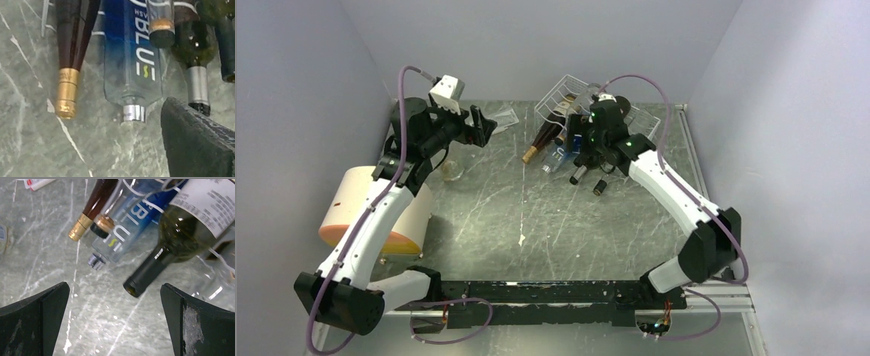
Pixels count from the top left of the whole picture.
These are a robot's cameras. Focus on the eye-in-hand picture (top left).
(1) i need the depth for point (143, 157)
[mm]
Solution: Looking through the camera, point (143, 157) is about 498 mm away.
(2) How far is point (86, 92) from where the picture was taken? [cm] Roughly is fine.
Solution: Point (86, 92) appears at a camera distance of 52 cm.
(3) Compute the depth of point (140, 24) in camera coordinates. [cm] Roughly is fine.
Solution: Point (140, 24) sits 50 cm from the camera.
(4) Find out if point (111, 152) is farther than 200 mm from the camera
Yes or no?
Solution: Yes.
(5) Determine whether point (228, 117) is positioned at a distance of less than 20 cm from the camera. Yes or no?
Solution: No.
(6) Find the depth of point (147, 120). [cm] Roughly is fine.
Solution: The estimated depth of point (147, 120) from the camera is 52 cm.
